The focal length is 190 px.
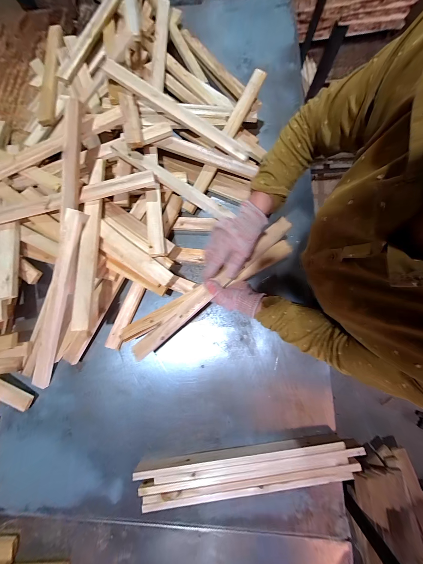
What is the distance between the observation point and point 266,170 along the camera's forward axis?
1.127 ft

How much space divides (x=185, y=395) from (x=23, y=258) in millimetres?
601

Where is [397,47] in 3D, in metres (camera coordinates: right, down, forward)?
(0.176, -0.223, 0.179)

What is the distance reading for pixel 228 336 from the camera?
21.58 inches

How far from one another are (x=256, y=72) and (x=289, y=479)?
1.132 m

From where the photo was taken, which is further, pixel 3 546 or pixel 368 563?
pixel 368 563

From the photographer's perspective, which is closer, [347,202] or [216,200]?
[347,202]

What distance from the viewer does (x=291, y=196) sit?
0.599 metres

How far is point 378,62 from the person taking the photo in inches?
8.30

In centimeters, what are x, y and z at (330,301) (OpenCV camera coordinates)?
(17.3, 2.8, 27.5)

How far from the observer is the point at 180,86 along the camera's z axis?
63.9cm

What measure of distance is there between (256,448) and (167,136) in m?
0.903

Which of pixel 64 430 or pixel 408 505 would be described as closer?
pixel 64 430

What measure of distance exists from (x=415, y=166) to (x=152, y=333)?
1.606 feet

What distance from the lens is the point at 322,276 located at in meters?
0.285

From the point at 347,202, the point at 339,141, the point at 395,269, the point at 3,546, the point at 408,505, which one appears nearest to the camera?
the point at 395,269

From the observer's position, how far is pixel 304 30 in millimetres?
1405

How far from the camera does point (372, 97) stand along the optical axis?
210mm

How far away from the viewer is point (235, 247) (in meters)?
0.366

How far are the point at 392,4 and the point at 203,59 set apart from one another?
5.817 feet

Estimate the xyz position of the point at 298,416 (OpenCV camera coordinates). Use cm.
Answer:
(23.3, 35.7, 50.2)

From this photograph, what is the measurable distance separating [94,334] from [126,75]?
747 mm

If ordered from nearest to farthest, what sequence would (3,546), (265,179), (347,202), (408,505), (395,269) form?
(395,269) → (347,202) → (265,179) → (3,546) → (408,505)
